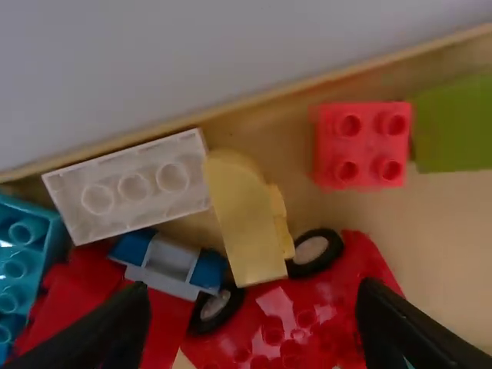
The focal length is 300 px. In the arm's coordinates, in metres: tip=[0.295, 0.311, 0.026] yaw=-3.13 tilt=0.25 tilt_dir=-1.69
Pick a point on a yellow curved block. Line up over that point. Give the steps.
Yellow curved block: pixel (244, 219)
Spot straight below the gripper: (252, 269)
Gap right in the image ≈ -0.003 m
Gap up in the image ≈ 0.020 m
Image right, in the arm's axes = (cos(yaw), sin(yaw)) = (cos(-3.13), sin(-3.13)) = (-1.000, -0.012)
Image up, in the arm's axes = (-sin(yaw), cos(yaw)) = (0.012, -1.000)
Move = gap right × image right + gap up × image up = -0.003 × (-1.000, -0.012) + 0.020 × (0.012, -1.000) = (0.003, -0.020) m
New position = tip + move = (0.295, 0.311) + (0.003, -0.020) = (0.298, 0.291) m
Distance to move = √(0.003² + (-0.020)²) = 0.02022 m
Lined up before moving (within 0.02 m)? 0.02022 ≥ 0.02, so no
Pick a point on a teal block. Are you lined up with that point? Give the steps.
Teal block: pixel (24, 261)
Spot straight below the gripper: (252, 269)
Gap right in the image ≈ -0.092 m
Gap up in the image ≈ 0.000 m
Image right, in the arm's axes = (cos(yaw), sin(yaw)) = (cos(-3.13), sin(-3.13)) = (-1.000, -0.012)
Image up, in the arm's axes = (-sin(yaw), cos(yaw)) = (0.012, -1.000)
Move = gap right × image right + gap up × image up = -0.092 × (-1.000, -0.012) + 0.000 × (0.012, -1.000) = (0.092, 0.001) m
New position = tip + move = (0.295, 0.311) + (0.092, 0.001) = (0.387, 0.312) m
Distance to move = √(0.092² + 0.001²) = 0.092 m
Lined up (within 0.02 m)? 0.092 ≥ 0.02, so no
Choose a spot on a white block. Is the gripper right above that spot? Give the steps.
White block: pixel (130, 185)
Spot straight below the gripper: (252, 269)
Gap right in the image ≈ -0.051 m
Gap up in the image ≈ 0.029 m
Image right, in the arm's axes = (cos(yaw), sin(yaw)) = (cos(-3.13), sin(-3.13)) = (-1.000, -0.012)
Image up, in the arm's axes = (-sin(yaw), cos(yaw)) = (0.012, -1.000)
Move = gap right × image right + gap up × image up = -0.051 × (-1.000, -0.012) + 0.029 × (0.012, -1.000) = (0.051, -0.028) m
New position = tip + move = (0.295, 0.311) + (0.051, -0.028) = (0.346, 0.283) m
Distance to move = √(0.051² + (-0.028)²) = 0.058 m
Lined up (within 0.02 m)? 0.058 ≥ 0.02, so no
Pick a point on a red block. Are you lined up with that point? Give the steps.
Red block: pixel (363, 144)
Spot straight below the gripper: (252, 269)
Gap right in the image ≈ 0.043 m
Gap up in the image ≈ 0.046 m
Image right, in the arm's axes = (cos(yaw), sin(yaw)) = (cos(-3.13), sin(-3.13)) = (-1.000, -0.012)
Image up, in the arm's axes = (-sin(yaw), cos(yaw)) = (0.012, -1.000)
Move = gap right × image right + gap up × image up = 0.043 × (-1.000, -0.012) + 0.046 × (0.012, -1.000) = (-0.042, -0.047) m
New position = tip + move = (0.295, 0.311) + (-0.042, -0.047) = (0.253, 0.264) m
Distance to move = √((-0.042)² + (-0.047)²) = 0.063 m
Lined up (within 0.02 m)? 0.063 ≥ 0.02, so no
